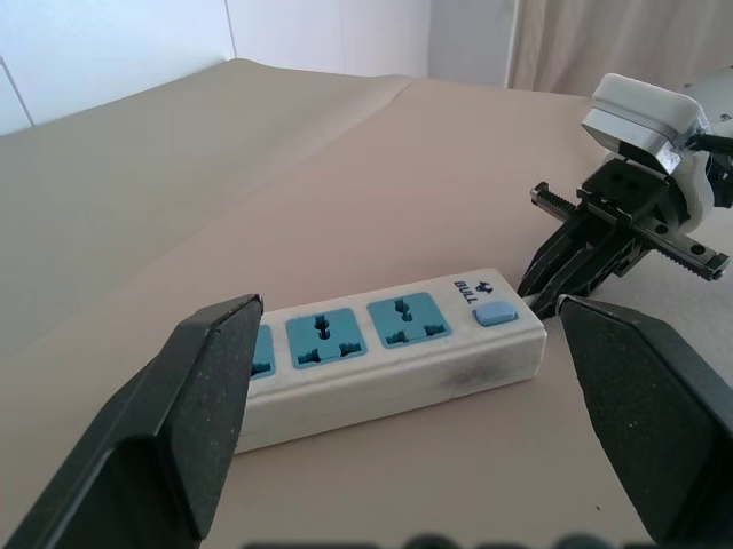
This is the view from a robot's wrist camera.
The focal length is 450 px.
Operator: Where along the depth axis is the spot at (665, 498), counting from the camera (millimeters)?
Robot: around 67 mm
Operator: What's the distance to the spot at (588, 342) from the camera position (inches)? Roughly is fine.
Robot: around 4 in
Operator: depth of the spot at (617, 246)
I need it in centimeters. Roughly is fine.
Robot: around 25 cm
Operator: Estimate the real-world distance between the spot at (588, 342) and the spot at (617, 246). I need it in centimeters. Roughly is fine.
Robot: around 18 cm
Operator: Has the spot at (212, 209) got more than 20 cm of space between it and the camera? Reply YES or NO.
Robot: YES
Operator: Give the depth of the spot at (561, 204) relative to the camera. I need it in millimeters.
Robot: around 283 mm
